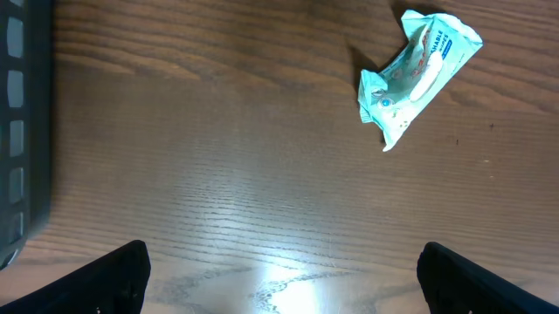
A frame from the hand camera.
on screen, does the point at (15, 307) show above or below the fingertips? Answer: below
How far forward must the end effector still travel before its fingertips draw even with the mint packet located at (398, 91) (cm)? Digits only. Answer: 16.7
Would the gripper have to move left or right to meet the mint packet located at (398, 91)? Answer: right
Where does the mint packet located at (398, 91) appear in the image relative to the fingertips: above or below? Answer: above
